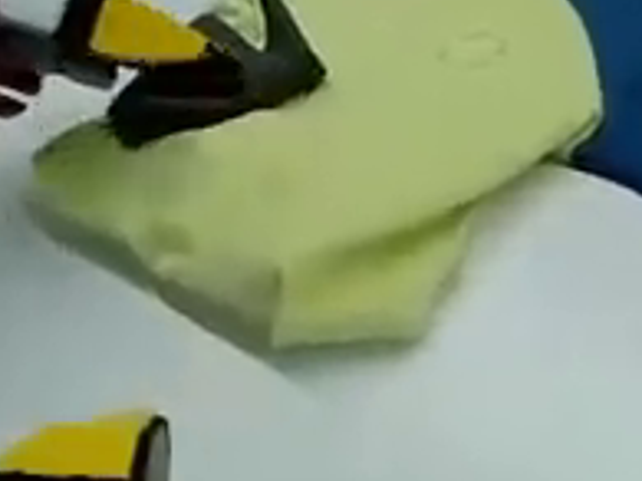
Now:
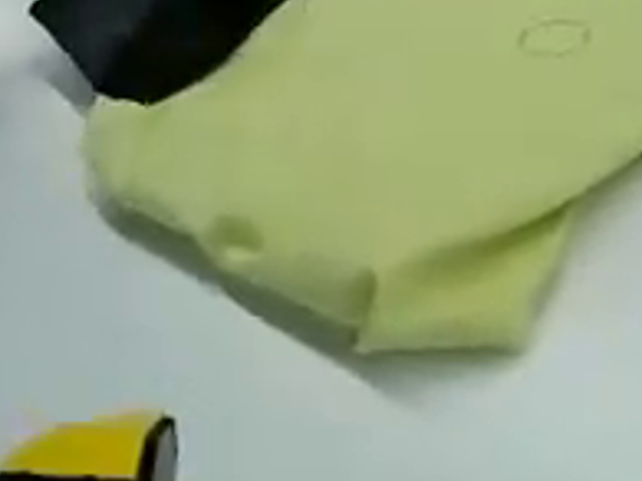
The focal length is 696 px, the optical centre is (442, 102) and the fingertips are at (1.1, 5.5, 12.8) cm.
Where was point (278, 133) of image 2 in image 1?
[213, 147]
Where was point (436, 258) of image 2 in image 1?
[341, 256]
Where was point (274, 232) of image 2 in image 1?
[203, 237]
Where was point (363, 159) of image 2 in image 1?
[285, 170]
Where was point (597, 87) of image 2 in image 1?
[509, 95]
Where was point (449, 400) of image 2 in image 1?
[361, 392]
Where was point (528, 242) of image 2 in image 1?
[429, 240]
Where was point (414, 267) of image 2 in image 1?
[320, 265]
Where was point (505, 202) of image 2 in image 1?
[411, 204]
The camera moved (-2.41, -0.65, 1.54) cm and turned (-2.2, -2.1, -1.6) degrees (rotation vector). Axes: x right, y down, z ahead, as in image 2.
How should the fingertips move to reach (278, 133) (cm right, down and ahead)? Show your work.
Same point in image 1: (213, 147)
Lens distortion: too large to triangulate
Depth by eye ≈ 28.5 cm
Right of the camera ≈ -6.9 cm
Down from the camera ≈ 1.3 cm
Offset = (right, down, depth) − fingertips = (-6.9, 1.3, 28.5) − (1.1, 5.5, 12.8) = (-8.0, -4.2, 15.7) cm
Would the fingertips close on that exact spot? no
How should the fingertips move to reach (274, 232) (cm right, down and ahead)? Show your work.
Same point in image 1: (203, 237)
Lens distortion: too large to triangulate
Depth by eye ≈ 23.3 cm
Right of the camera ≈ -5.8 cm
Down from the camera ≈ 4.5 cm
Offset = (right, down, depth) − fingertips = (-5.8, 4.5, 23.3) − (1.1, 5.5, 12.8) = (-6.9, -1.0, 10.5) cm
Would the fingertips close on that exact spot? no
